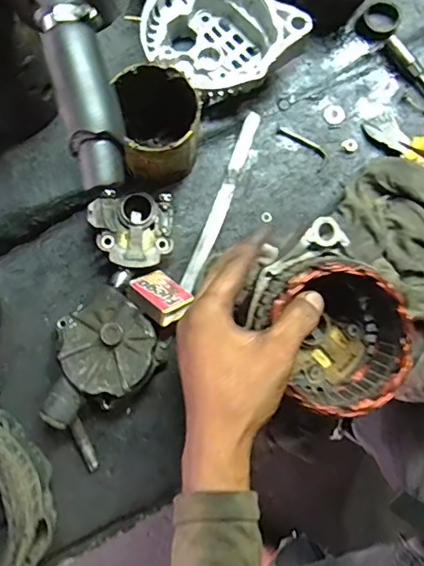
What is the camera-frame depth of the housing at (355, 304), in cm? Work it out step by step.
Opposite edges: (267, 244), (376, 409)
Actual span across the line of sight ≈ 15.9 cm
Span in pixels = √((376 - 267)² + (409 - 244)²) = 198 px
Focal length ≈ 500 px
Distance from the camera = focal length × actual span / span in pixels = 500 × 15.9 / 198 = 40.2 cm
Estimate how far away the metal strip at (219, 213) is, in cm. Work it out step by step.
Opposite edges: (256, 113), (186, 290)
Actual span across the line of sight ≈ 18.7 cm
Span in pixels = √((256 - 186)² + (290 - 113)²) = 190 px
Distance from the camera = focal length × actual span / span in pixels = 500 × 18.7 / 190 = 49.2 cm
